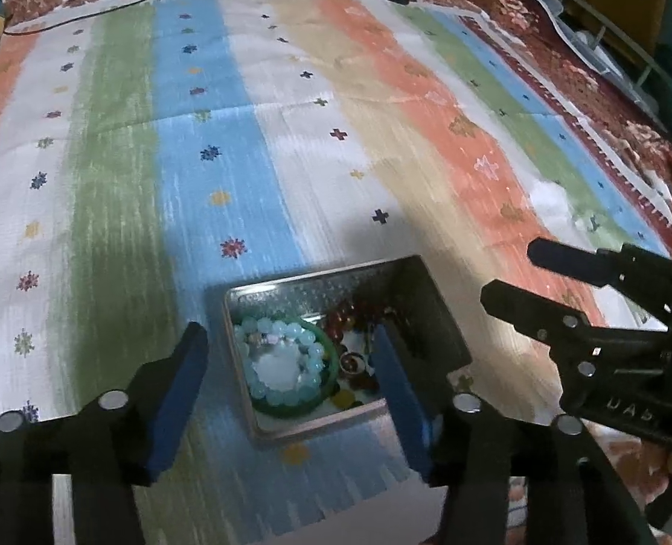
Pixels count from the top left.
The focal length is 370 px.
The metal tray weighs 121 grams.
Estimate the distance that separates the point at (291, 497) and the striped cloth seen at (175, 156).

Roughly 32.0 centimeters.

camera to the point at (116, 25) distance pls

I'd say 43.0 centimeters.

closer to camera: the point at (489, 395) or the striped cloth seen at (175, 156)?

Going with the point at (489, 395).

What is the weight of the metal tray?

121 grams

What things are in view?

Metal tray, beaded bracelets, green bangle, ring, striped cloth, robot grippers

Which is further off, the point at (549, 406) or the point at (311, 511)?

It would be the point at (549, 406).

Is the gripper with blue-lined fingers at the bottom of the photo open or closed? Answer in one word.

Open

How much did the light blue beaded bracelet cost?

Can't tell from the photo

